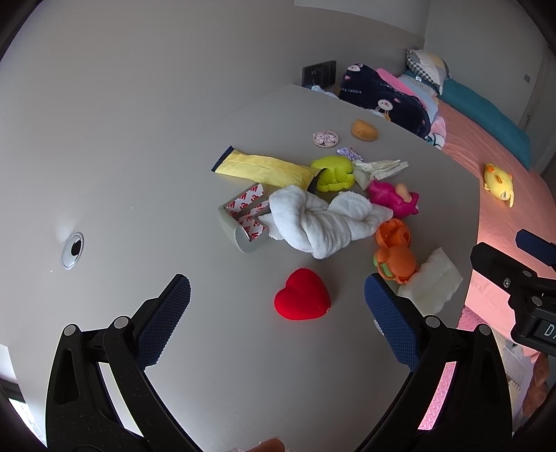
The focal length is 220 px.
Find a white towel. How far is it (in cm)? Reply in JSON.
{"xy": [323, 223], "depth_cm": 18.7}
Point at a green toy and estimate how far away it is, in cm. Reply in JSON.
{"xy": [334, 174], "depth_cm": 24.5}
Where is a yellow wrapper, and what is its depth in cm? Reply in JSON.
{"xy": [260, 169], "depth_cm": 25.2}
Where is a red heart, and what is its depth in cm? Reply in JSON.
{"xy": [302, 294], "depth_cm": 17.2}
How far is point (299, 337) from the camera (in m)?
0.17
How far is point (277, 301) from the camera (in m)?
0.17
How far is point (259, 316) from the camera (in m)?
0.18
